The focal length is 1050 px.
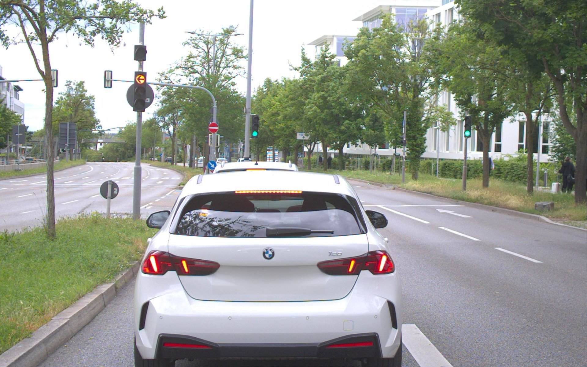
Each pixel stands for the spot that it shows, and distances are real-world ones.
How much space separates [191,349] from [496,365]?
2799mm

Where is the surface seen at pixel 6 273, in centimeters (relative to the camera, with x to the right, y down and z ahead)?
(-334, 109, 1228)

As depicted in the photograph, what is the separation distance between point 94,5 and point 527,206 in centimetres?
2032

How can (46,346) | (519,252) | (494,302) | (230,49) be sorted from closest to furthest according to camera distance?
(46,346), (494,302), (519,252), (230,49)

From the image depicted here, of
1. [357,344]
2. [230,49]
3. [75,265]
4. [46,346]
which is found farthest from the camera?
[230,49]

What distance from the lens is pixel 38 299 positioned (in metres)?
10.1

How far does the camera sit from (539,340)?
9274 millimetres

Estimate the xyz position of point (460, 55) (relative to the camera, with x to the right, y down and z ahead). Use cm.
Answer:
(616, -450, 3814)

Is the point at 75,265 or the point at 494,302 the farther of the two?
the point at 75,265

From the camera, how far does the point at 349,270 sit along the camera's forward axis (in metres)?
6.53

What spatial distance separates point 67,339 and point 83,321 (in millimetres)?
733

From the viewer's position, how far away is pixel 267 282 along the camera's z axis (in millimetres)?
6515

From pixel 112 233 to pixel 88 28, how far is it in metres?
3.71

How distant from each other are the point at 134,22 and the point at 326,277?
9897 mm

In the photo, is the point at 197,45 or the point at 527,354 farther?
the point at 197,45

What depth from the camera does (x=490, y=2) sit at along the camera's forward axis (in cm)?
3152

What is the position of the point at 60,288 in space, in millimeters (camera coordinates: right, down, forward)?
(-2388, 1120, 10853)

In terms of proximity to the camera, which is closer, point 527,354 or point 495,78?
point 527,354

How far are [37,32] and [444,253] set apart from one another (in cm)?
789

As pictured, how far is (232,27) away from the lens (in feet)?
260

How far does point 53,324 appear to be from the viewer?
29.7 feet

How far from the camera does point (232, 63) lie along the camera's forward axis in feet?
249

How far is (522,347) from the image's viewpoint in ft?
29.5
